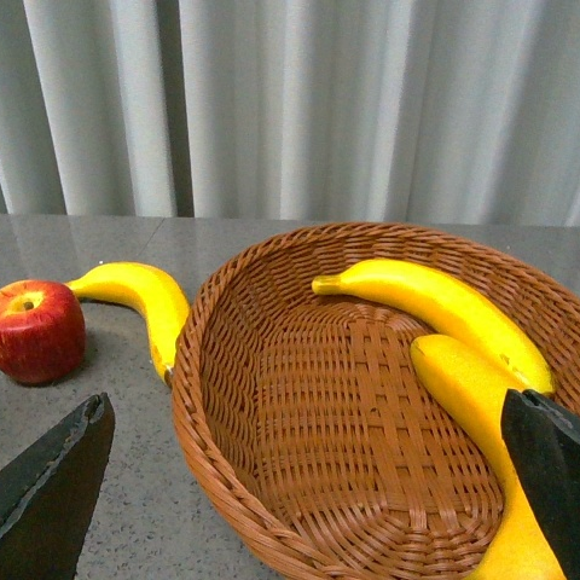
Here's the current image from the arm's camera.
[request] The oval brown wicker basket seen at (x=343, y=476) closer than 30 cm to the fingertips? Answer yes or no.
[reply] Yes
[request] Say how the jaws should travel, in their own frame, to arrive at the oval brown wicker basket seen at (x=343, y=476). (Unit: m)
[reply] Right: 0.040 m; down: 0.147 m; forward: 0.102 m
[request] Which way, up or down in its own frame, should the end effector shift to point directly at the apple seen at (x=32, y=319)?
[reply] Down
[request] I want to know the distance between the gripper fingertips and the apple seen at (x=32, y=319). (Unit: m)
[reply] About 0.275 m
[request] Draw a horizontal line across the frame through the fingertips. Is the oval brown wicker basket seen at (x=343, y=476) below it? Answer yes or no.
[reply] Yes
